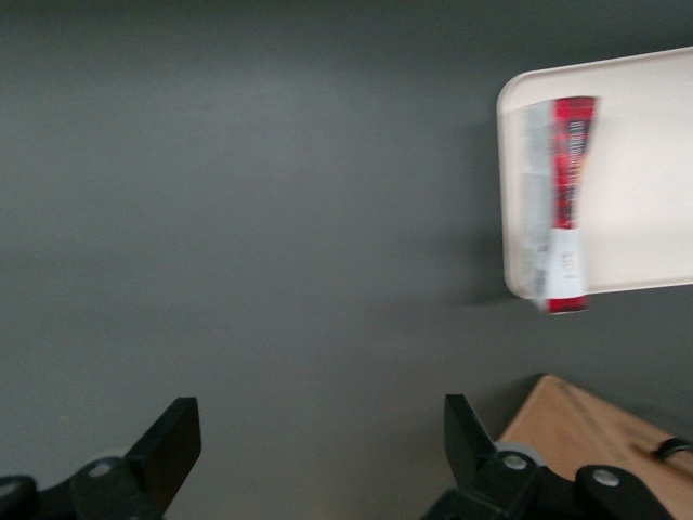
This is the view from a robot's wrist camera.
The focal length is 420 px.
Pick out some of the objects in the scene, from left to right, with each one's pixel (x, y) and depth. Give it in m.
red and white box: [557, 131]; 0.381 m
brown wooden board: [570, 426]; 0.479 m
white tray: [635, 206]; 0.490 m
black plastic part: [670, 446]; 0.439 m

